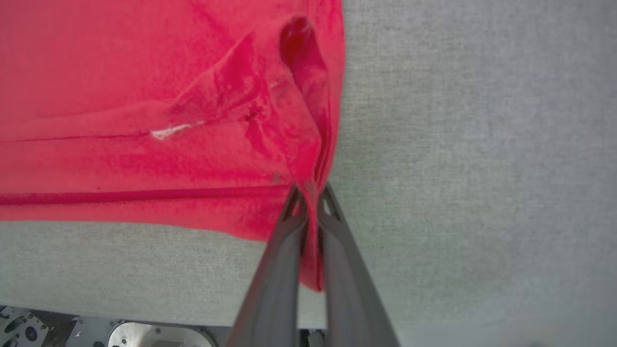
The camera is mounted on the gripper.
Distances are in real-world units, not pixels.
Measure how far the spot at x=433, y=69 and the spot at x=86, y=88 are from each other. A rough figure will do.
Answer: 7 inches
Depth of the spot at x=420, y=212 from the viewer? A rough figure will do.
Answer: 5 inches
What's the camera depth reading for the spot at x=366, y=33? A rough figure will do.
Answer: 4 inches
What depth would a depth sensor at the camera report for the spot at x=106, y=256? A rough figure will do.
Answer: 5 inches
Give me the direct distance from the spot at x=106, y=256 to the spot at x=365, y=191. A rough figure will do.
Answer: 6 inches
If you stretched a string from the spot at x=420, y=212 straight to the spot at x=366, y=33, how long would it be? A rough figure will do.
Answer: 4 inches
